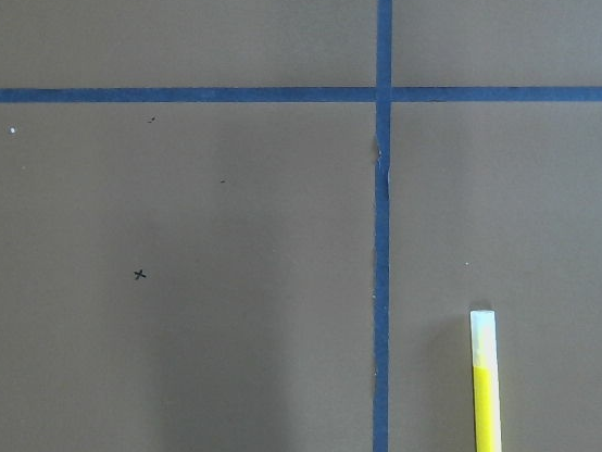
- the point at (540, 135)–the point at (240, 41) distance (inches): 8.5
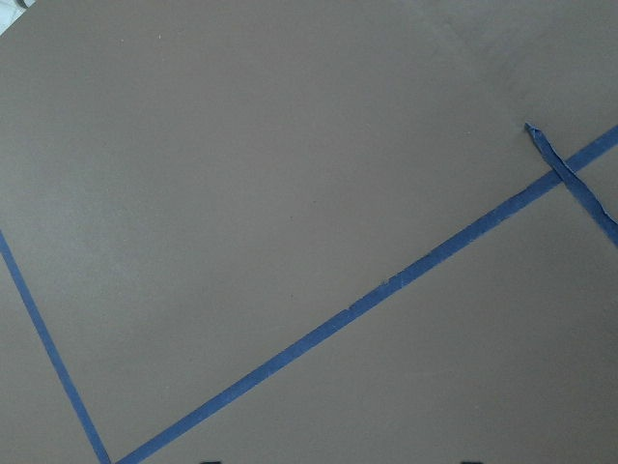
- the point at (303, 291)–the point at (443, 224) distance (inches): 4.3
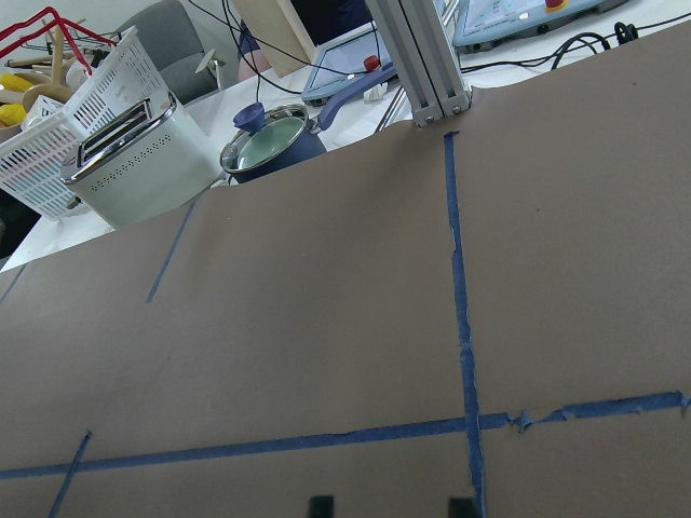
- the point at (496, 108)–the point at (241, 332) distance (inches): 14.6
